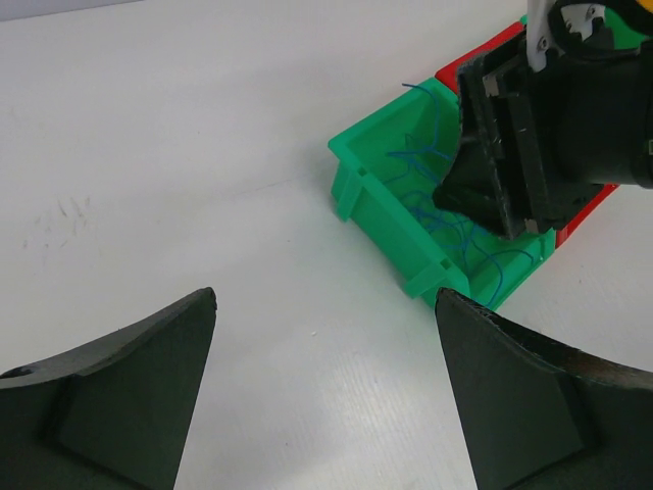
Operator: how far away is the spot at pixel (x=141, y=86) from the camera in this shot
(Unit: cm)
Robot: 38.0 centimeters
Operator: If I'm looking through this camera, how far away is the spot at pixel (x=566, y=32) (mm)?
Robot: 172 millimeters
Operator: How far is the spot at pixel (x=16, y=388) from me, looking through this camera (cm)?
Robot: 5.7 centimeters
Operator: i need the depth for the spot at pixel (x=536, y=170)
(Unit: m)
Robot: 0.187 meters
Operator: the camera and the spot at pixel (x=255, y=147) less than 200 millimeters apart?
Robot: nope
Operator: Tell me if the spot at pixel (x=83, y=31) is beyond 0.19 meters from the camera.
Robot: yep
